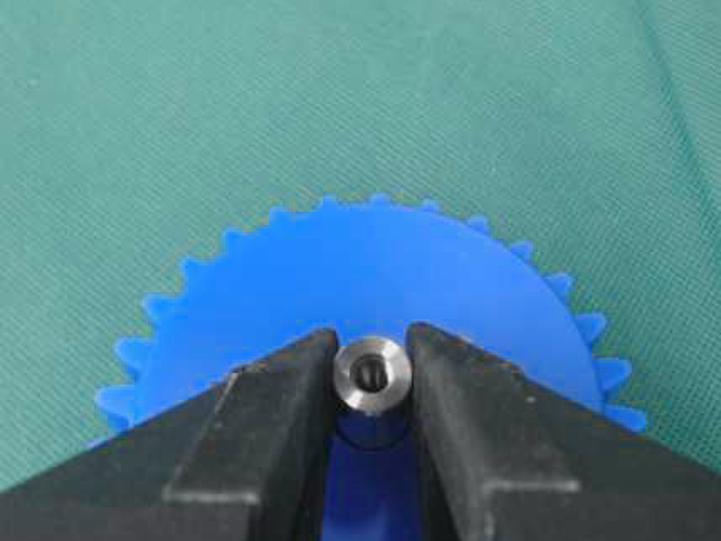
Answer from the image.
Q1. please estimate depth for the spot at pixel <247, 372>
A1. 12.9 centimeters.

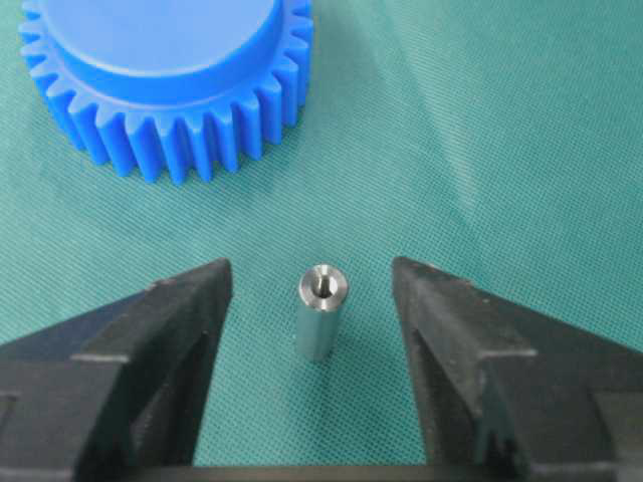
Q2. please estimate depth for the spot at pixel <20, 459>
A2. 7.7 centimeters.

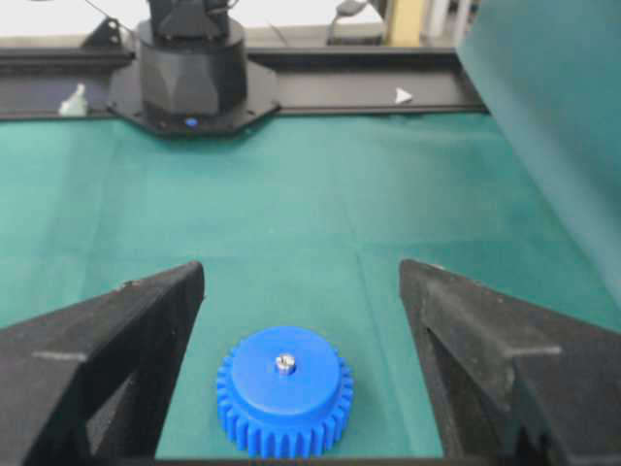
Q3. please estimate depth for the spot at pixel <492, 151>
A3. 65.6 centimeters.

